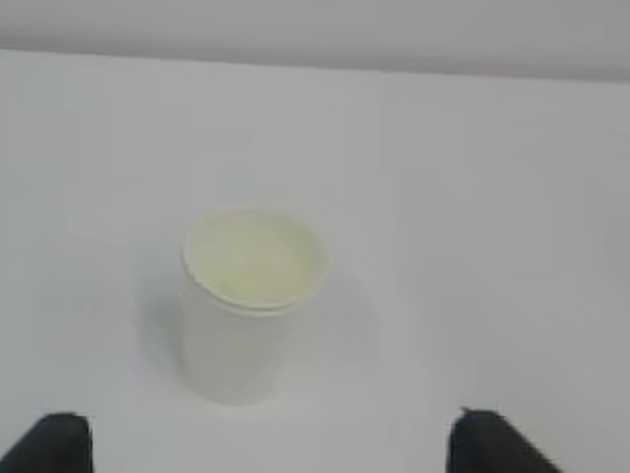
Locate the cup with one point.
(x=252, y=302)

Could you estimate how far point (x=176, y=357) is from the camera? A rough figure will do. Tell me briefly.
Depth: 0.52m.

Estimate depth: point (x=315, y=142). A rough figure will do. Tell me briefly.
It's 0.69m away.

